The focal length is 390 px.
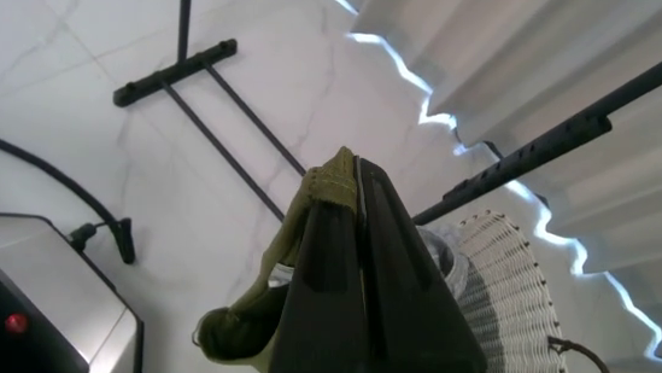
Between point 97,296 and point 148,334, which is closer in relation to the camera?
point 97,296

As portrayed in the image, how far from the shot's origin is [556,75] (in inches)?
42.94

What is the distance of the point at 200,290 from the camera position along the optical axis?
0.910 meters

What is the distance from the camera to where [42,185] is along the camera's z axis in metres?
0.854

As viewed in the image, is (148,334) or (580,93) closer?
(148,334)

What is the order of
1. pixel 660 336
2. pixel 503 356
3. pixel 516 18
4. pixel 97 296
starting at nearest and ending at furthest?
pixel 97 296, pixel 503 356, pixel 516 18, pixel 660 336

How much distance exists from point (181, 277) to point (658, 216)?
54.18 inches

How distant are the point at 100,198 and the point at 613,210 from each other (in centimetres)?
146.2

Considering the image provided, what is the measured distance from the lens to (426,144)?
137.7 cm

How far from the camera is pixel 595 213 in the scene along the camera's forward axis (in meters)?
1.276

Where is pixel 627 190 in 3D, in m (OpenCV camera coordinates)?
(0.885, 0.011, 1.186)

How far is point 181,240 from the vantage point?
0.936 m

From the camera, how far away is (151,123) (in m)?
1.020

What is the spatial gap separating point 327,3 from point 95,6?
78.3cm

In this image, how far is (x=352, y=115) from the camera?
1300mm

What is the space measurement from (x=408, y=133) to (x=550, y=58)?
46.9 centimetres

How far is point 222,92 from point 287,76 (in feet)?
0.746

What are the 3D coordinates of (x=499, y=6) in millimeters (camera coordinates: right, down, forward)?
(498, -532, 1158)

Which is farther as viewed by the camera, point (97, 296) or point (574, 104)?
point (574, 104)

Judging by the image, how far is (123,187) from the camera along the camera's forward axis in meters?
0.930

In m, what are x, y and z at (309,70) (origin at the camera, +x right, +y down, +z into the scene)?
(-0.074, -0.387, 1.301)

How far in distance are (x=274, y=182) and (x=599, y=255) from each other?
3.847ft

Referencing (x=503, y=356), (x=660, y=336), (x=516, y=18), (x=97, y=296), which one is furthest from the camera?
(x=660, y=336)
